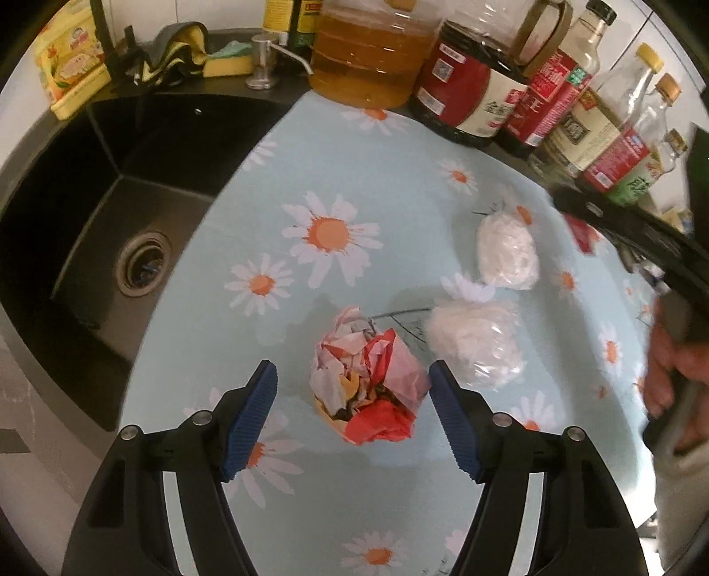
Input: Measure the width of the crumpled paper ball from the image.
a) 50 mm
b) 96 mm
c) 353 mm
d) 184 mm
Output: a
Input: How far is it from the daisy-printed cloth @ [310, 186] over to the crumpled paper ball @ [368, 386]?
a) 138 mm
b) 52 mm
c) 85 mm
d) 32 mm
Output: a
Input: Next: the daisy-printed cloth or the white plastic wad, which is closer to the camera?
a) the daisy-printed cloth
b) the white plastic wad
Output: b
